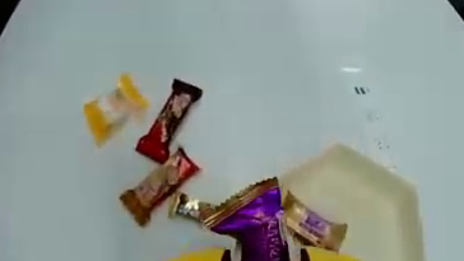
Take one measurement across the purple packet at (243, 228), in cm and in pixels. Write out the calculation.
Actual size ≈ 3.2 cm
Endpoints: (215, 232), (280, 224)
Apparent size = √((280 - 215)² + (232 - 224)²) = 65 px
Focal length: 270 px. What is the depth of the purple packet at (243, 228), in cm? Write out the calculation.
Distance from the camera = focal length · actual size / apparent size = 270 · 3.2 / 65 = 13.3 cm
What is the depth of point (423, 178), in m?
0.331
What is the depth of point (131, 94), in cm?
26.7
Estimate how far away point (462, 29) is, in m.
0.625
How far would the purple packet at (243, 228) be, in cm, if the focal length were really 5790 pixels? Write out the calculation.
Distance from the camera = focal length · actual size / apparent size = 5790 · 3.2 / 65 = 285.0 cm
